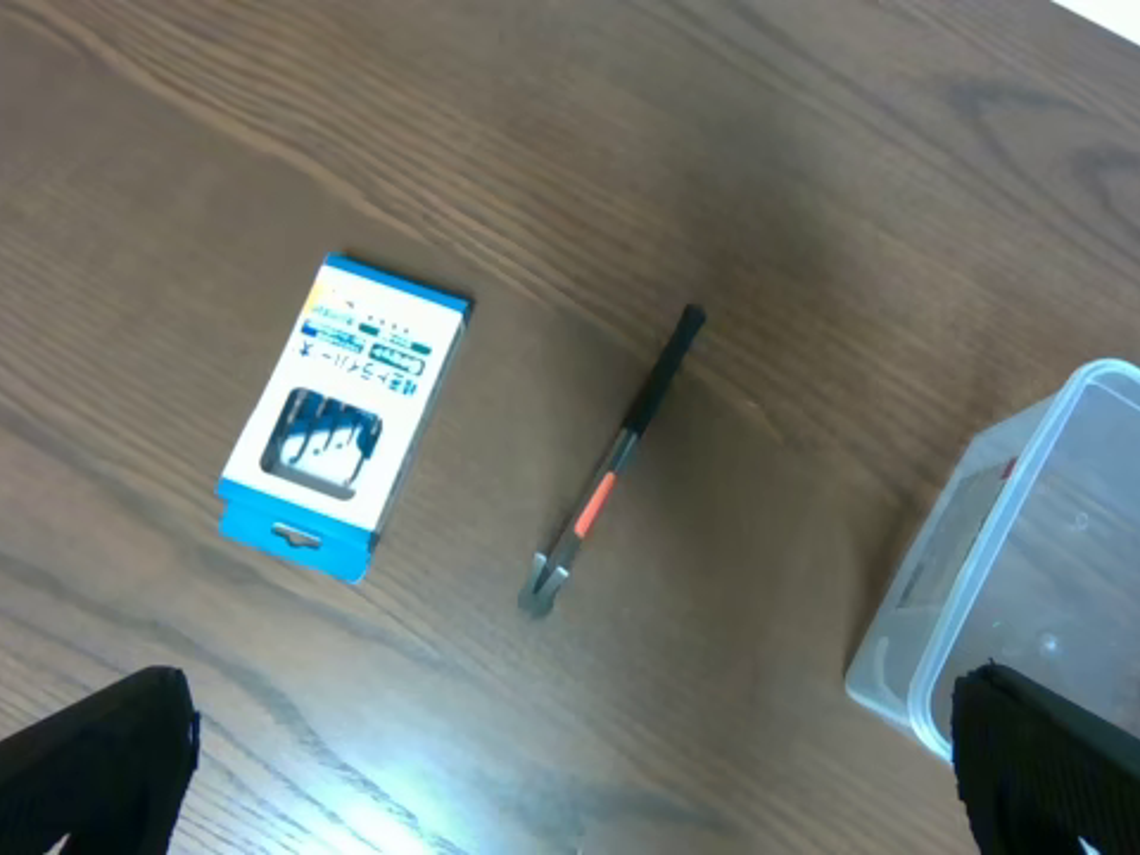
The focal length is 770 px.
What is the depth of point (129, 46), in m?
0.439
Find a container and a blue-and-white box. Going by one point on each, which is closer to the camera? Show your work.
Container: pixel (1122, 559), depth ~ 41.0 cm
Blue-and-white box: pixel (314, 476), depth ~ 37.2 cm
Depths: 37.2 < 41.0
Answer: blue-and-white box
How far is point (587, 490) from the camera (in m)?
0.389
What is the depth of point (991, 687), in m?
0.087
